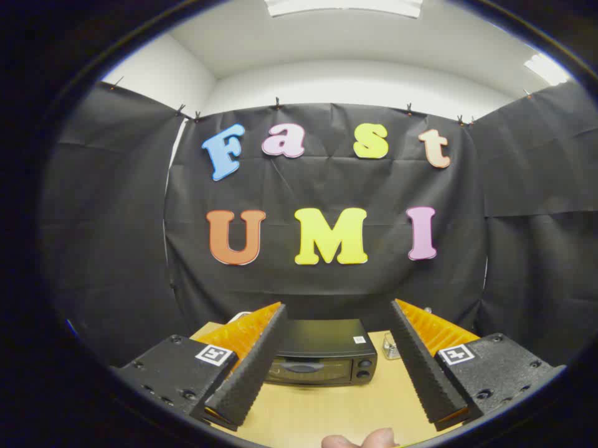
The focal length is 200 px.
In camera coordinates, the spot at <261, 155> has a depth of 37.1 inches.
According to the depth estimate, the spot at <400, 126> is 33.8 inches from the camera.
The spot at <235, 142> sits 37.5 inches from the camera.
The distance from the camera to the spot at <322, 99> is 35.6 inches.
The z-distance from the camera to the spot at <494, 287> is 23.6 inches.
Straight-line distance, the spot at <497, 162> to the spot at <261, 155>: 49.0 inches.
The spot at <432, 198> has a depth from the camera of 31.9 inches.
